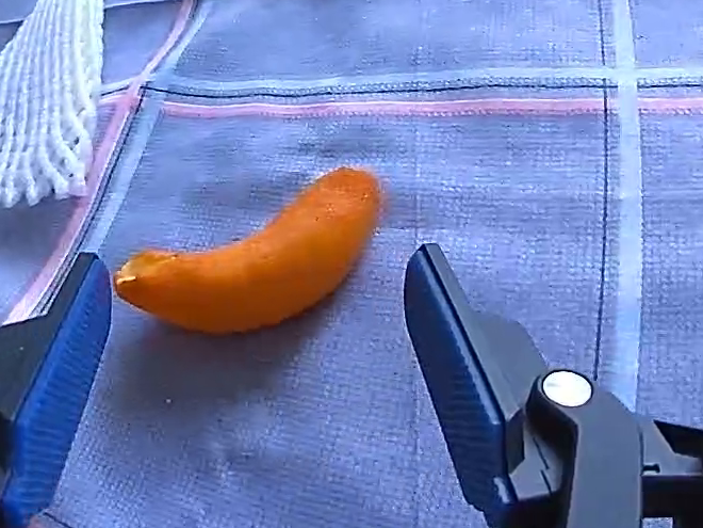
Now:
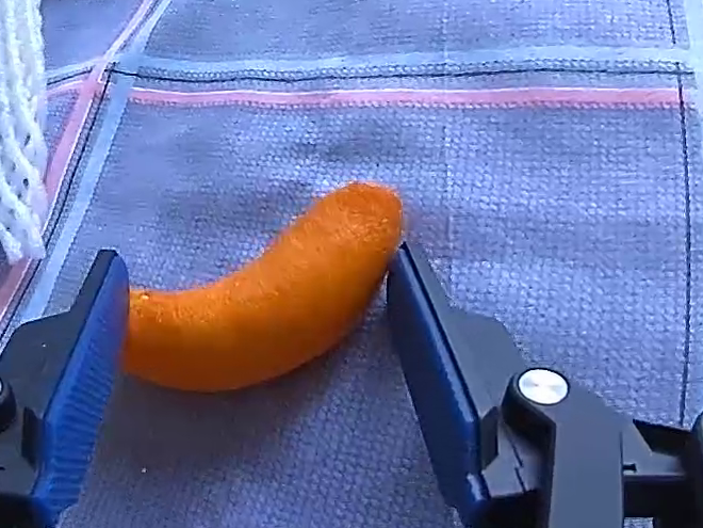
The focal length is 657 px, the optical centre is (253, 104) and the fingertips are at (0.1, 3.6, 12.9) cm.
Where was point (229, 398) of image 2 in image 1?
[241, 337]
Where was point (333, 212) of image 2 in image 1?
[327, 191]
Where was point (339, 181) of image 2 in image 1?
[332, 169]
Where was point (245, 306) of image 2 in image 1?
[256, 264]
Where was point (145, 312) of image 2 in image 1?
[173, 269]
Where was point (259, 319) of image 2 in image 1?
[266, 274]
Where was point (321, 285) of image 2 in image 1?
[318, 245]
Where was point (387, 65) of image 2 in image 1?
[373, 83]
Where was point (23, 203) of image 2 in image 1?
[71, 191]
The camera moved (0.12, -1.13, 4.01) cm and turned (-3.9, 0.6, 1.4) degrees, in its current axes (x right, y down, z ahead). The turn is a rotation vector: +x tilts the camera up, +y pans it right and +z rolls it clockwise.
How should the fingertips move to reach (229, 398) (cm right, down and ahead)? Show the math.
Match in image 1: (241, 337)
Lens distortion: too large to triangulate
Estimated depth ≈ 12.8 cm
Right of the camera ≈ -0.5 cm
Down from the camera ≈ 6.2 cm
From the fingertips = (right, down, depth) - fingertips = (-0.5, 6.2, 12.8) - (0.1, 3.6, 12.9) = (-0.6, 2.6, -0.1) cm
Is that point where the fingertips would close? no
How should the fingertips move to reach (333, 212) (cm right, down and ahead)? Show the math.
Match in image 1: (327, 191)
Lens distortion: small
With the camera's turn undone = (327, 191) rotated by (3.9, -0.6, -1.4) degrees = (321, 144)
Shift in y = 144 - 212 = -68 px
Pixels from centre = 144 - 104 = 40 px
Depth = (focal length · move down - pixels from centre · move ahead) / shift = (657 · (-1.13) - 40 · 4.01) / (-68) = (-742.41 - 160.4) / (-68) = -902.81 / (-68) = 13.3 cm
Right of the camera = (x - centre x) · depth / focal length = (333 - 253) · 13.3 / 657 = 1.6 cm
Down from the camera = (y - centre y) · depth / focal length = (212 - 104) · 13.3 / 657 = 2.2 cm
From the fingertips = (right, down, depth) - fingertips = (1.6, 2.2, 13.3) - (0.1, 3.6, 12.9) = (1.5, -1.4, 0.4) cm
Is that point where the fingertips would close? maybe
